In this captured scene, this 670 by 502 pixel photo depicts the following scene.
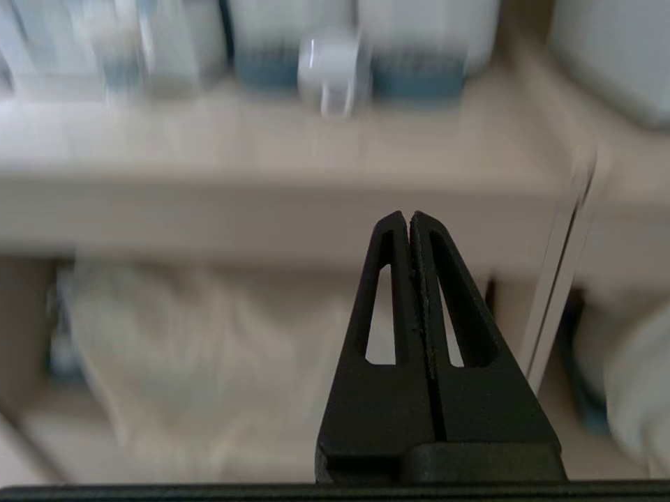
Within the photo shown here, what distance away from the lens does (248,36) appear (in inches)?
26.74

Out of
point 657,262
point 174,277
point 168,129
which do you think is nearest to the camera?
point 657,262

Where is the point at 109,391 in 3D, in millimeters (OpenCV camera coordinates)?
(-367, 229, 769)

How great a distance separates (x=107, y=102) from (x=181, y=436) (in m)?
0.522

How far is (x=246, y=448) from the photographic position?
73.2cm

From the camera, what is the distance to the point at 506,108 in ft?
1.722

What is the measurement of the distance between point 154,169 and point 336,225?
18.0cm

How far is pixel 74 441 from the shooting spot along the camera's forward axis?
0.815m

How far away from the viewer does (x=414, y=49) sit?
0.581 m

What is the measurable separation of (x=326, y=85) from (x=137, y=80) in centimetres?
25.2

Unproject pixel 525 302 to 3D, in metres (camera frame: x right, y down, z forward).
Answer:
(0.208, 0.057, 0.482)

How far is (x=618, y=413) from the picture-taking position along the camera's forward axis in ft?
2.084

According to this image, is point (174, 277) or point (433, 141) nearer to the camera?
point (433, 141)

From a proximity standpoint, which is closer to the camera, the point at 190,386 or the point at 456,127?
the point at 456,127

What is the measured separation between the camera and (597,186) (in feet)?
1.172

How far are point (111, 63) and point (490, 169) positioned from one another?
47.1cm

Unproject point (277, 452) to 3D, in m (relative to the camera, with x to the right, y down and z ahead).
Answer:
(-0.090, 0.318, 0.724)

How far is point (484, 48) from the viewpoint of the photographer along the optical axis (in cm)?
61.9

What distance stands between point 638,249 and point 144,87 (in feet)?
1.990

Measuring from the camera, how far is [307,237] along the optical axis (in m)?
0.453

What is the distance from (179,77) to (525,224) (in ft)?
1.646

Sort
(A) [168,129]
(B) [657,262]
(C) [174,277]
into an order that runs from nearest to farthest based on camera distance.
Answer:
(B) [657,262]
(A) [168,129]
(C) [174,277]

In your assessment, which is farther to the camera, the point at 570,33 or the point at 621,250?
the point at 570,33
